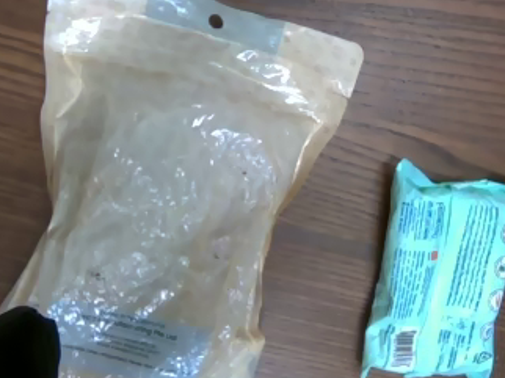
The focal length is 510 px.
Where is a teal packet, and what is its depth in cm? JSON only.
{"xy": [446, 273], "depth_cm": 28.1}
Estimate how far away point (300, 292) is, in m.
0.297
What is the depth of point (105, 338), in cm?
24.8
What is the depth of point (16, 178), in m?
0.271
